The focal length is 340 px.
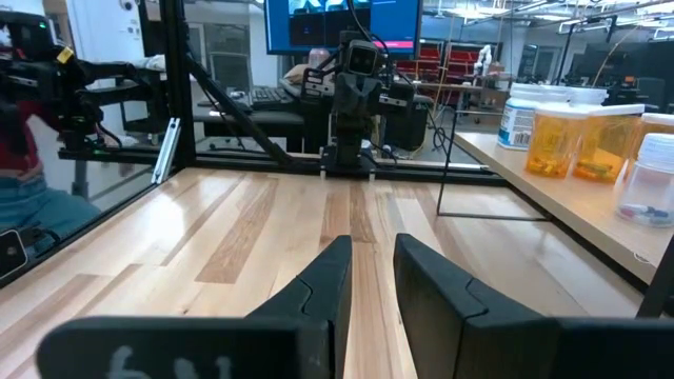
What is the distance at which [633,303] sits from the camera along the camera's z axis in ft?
1.310

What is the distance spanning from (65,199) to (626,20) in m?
5.303

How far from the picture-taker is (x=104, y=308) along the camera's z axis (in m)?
0.339

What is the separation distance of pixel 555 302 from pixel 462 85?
4.272 meters

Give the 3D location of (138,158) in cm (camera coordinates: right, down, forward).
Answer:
(-48.3, -8.1, 80.2)

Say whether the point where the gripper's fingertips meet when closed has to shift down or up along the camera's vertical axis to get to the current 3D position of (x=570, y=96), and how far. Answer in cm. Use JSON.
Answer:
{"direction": "up", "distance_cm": 14.4}

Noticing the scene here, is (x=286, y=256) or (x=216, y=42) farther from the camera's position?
(x=216, y=42)

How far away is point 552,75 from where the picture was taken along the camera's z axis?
13.485 ft

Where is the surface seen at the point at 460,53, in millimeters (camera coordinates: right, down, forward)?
(1437, -1705, 4164)

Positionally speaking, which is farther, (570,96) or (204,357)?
(570,96)

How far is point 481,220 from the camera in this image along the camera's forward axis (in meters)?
0.595

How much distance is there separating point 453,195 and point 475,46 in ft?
13.544

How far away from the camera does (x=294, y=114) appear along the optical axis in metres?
1.167

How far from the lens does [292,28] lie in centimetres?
131.6

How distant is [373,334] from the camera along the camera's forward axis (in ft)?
1.091

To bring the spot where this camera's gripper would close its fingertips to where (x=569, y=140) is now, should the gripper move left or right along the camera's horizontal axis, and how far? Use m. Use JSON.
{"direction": "right", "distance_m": 0.208}

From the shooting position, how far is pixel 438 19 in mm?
4213

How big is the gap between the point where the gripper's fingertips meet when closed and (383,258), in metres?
0.361

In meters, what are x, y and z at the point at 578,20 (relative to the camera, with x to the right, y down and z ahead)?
(2.755, -2.016, 3.964)

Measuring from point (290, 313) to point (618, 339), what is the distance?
4.6cm

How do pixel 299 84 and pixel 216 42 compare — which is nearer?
pixel 299 84

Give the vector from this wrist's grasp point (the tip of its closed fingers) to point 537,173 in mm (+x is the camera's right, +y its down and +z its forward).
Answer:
(189, -38, 240)

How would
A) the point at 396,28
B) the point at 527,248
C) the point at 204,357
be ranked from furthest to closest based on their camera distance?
the point at 396,28, the point at 527,248, the point at 204,357

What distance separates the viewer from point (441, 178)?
0.782m

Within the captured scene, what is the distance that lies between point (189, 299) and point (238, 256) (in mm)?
92

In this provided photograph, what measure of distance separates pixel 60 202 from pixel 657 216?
0.752m

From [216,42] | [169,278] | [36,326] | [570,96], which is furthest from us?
[216,42]
